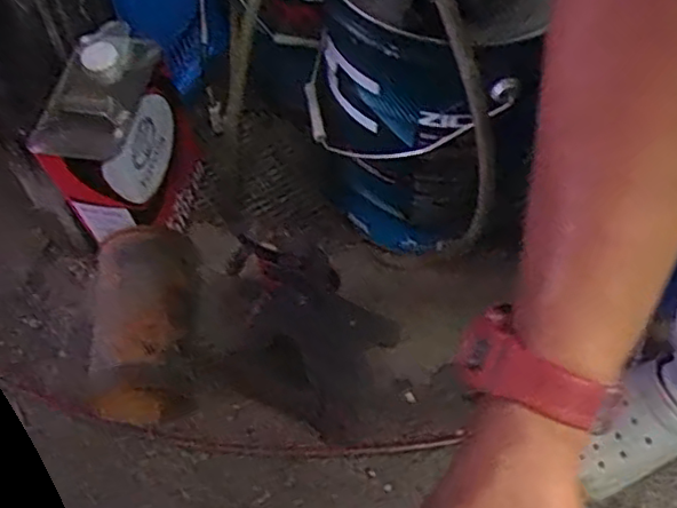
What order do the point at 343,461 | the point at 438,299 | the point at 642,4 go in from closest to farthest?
the point at 642,4 → the point at 343,461 → the point at 438,299

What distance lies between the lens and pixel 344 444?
2.749 ft

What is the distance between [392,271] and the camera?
3.246ft

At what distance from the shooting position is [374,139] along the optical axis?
0.787 meters

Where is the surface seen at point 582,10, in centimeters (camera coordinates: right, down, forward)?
(9.8, -9.7, 28.3)

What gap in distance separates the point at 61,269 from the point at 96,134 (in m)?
0.260

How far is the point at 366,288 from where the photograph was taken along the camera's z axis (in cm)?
100.9

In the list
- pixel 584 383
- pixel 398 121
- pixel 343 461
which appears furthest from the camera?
pixel 343 461

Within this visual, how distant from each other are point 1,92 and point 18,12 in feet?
0.278

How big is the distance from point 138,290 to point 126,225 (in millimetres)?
84

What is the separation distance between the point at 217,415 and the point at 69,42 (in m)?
0.478

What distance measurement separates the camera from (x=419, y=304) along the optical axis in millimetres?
911

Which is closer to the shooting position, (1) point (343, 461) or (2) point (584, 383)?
(2) point (584, 383)

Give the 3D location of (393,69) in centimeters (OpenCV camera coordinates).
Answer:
(5.4, -18.0, 68.9)

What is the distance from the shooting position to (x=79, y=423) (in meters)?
0.823

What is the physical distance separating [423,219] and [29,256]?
56.7 centimetres

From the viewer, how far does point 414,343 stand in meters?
0.897

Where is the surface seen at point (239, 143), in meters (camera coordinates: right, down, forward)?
(-0.146, -0.163, 1.043)

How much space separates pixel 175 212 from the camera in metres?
0.971

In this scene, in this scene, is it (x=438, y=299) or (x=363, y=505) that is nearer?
(x=363, y=505)

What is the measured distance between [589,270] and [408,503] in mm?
573

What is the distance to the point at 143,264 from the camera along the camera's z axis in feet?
2.828

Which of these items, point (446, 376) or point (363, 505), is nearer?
point (363, 505)
